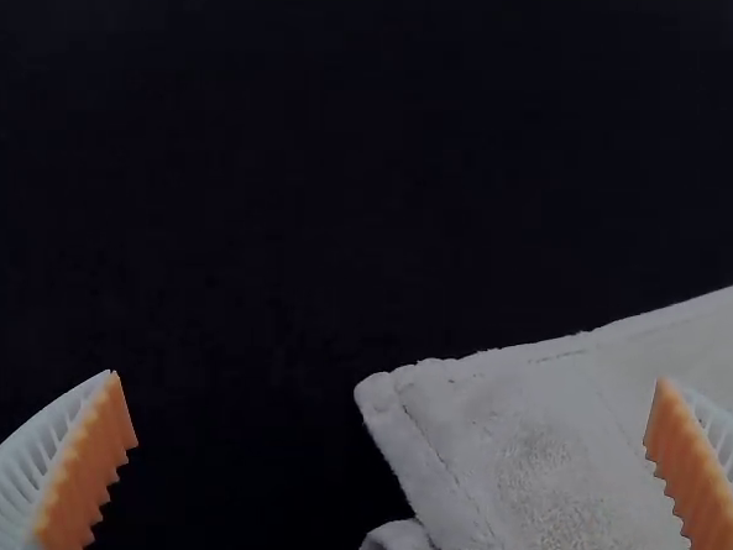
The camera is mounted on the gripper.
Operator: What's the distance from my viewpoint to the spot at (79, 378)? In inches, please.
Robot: 8.0 in
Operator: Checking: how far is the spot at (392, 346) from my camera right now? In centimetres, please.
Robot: 23.1 cm
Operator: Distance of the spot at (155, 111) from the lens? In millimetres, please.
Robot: 277 mm
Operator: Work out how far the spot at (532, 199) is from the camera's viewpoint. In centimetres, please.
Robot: 28.3 cm
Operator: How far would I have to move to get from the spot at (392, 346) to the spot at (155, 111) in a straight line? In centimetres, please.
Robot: 14.7 cm
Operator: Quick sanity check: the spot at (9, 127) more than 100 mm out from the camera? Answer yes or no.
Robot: yes
